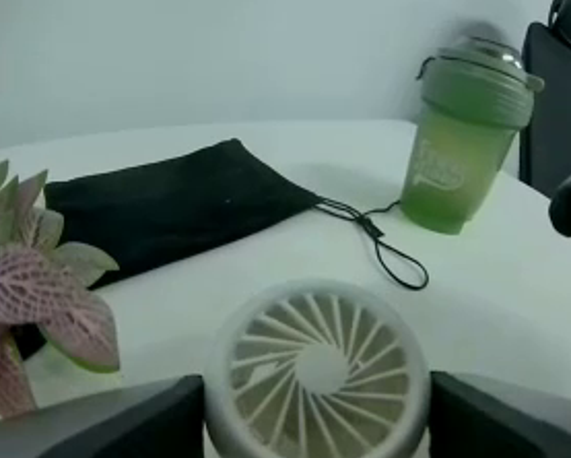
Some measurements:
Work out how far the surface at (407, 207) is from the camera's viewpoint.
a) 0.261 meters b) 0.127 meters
a
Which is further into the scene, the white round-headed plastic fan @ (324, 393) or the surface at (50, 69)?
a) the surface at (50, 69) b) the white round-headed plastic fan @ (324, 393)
a
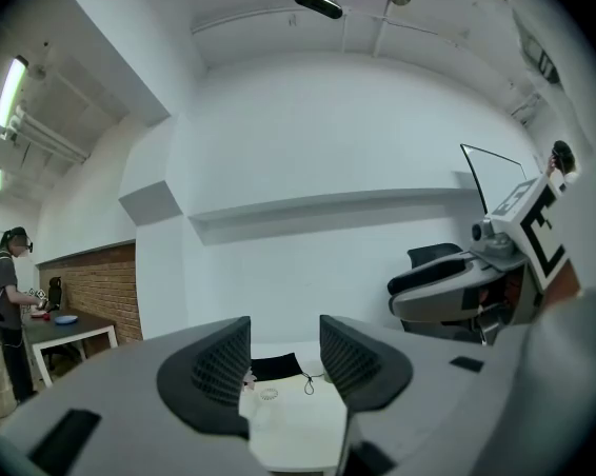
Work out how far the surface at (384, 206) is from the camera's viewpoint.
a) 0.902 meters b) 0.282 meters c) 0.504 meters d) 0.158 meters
a
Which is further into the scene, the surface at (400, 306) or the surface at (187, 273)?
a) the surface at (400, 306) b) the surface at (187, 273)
b
